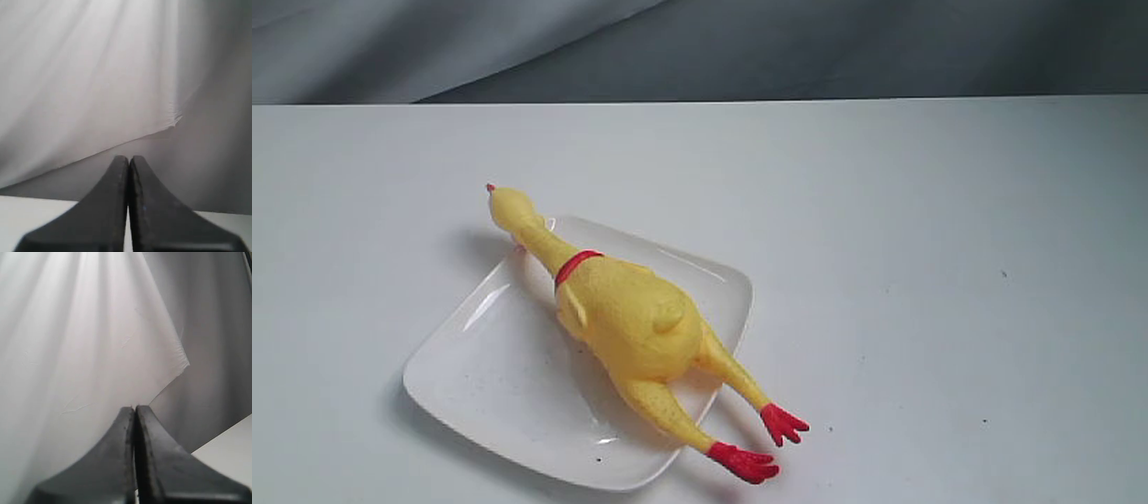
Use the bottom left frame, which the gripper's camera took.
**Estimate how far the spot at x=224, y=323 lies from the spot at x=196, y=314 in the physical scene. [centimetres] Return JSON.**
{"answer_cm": 13.3}

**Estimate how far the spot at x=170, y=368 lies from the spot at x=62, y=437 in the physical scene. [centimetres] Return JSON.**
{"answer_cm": 41.2}

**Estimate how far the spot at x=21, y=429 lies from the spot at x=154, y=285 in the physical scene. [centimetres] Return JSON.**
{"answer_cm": 60.2}

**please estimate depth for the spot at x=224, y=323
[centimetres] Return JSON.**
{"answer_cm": 98.6}

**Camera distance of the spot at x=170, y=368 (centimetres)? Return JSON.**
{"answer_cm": 88.5}

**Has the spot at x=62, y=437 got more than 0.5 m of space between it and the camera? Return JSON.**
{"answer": true}

